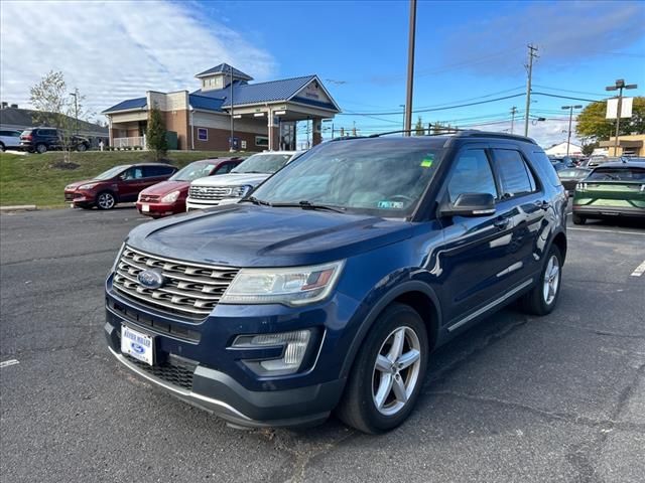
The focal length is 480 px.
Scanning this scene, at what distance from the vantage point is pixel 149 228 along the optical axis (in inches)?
122

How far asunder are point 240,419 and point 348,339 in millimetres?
665

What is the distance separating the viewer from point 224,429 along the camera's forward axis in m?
2.93

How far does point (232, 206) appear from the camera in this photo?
3.74 metres

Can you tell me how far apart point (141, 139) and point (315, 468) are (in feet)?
143

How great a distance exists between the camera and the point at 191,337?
8.10ft

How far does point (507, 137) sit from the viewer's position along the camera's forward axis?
15.1 ft

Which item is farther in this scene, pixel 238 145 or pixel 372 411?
pixel 238 145

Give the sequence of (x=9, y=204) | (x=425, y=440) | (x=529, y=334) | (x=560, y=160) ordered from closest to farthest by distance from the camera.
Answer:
(x=425, y=440) < (x=529, y=334) < (x=9, y=204) < (x=560, y=160)

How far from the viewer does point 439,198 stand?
329cm

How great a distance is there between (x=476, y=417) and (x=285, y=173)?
249cm

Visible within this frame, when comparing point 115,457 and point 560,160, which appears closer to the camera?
point 115,457

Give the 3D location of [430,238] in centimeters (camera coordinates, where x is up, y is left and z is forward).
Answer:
(2, -70, 309)

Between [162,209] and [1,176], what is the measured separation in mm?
17095

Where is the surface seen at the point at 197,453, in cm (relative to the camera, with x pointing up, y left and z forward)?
(-119, 70, 269)

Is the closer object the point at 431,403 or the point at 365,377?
the point at 365,377

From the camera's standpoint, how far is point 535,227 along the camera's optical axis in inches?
180

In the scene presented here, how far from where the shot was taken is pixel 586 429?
2953 mm

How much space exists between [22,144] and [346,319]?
36251mm

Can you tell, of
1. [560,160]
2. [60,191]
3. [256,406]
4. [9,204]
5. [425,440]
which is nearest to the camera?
[256,406]

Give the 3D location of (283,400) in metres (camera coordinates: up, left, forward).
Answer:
(-0.79, 0.19, 2.36)

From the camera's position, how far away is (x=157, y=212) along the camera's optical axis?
1184 centimetres

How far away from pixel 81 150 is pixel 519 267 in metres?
37.6
